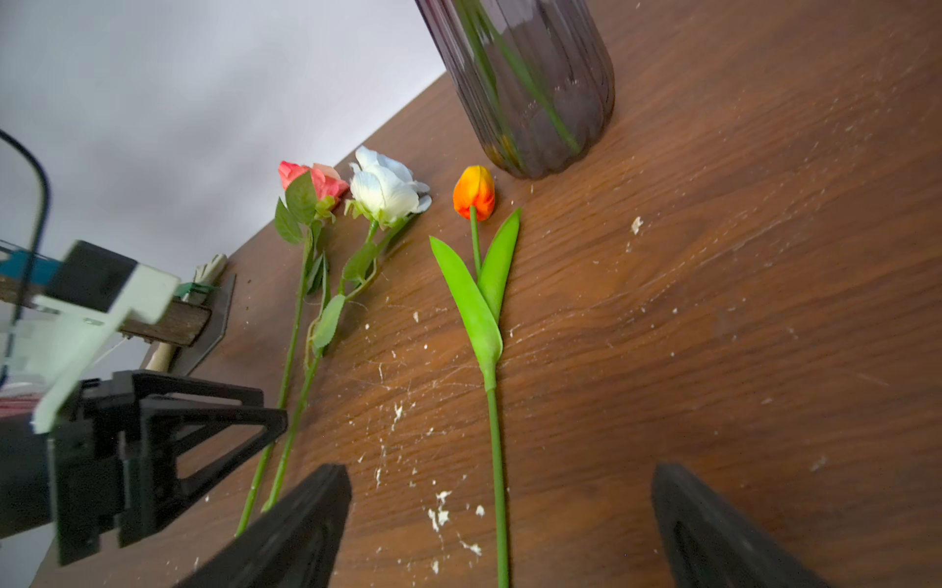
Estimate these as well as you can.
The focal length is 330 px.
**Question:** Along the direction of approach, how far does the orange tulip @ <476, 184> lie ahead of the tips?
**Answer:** 205 mm

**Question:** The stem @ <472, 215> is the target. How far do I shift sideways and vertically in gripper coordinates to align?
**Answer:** 16 mm left, 25 mm up

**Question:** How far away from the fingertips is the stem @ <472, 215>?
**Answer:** 197 mm

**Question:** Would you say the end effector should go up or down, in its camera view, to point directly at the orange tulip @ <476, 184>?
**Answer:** up

